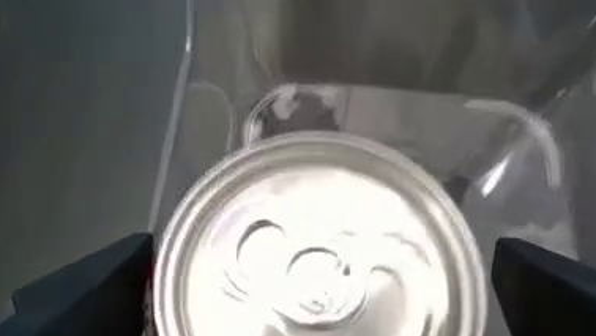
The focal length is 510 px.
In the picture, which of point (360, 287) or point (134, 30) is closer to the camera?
point (360, 287)

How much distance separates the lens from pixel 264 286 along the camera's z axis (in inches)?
3.39

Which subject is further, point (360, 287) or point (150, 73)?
point (150, 73)

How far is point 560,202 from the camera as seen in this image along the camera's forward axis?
231mm

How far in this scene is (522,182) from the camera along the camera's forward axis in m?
0.234

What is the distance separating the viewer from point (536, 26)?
20.8 centimetres

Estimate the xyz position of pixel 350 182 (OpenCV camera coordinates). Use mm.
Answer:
(10, 3, 94)

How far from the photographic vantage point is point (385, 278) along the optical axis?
89mm

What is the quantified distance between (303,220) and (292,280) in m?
0.011

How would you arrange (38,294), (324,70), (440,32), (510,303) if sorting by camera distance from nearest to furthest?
1. (38,294)
2. (510,303)
3. (440,32)
4. (324,70)

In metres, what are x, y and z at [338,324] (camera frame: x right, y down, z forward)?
(0.007, 0.026, 0.084)

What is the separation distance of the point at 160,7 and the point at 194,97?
60 millimetres

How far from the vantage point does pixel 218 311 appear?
3.34 inches

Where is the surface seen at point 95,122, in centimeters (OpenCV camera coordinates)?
(-9.7, -2.2, 23.9)

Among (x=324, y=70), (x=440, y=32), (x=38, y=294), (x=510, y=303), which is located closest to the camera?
(x=38, y=294)

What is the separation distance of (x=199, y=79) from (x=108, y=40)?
0.178 ft

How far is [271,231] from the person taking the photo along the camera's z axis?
91 millimetres

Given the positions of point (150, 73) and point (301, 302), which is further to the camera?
point (150, 73)

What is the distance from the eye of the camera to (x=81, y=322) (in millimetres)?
74

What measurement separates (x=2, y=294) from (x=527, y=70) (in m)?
0.245

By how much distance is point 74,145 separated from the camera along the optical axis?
0.233 m

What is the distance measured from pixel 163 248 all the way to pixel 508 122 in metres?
0.205

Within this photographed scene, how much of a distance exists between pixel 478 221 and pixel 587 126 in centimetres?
7.8
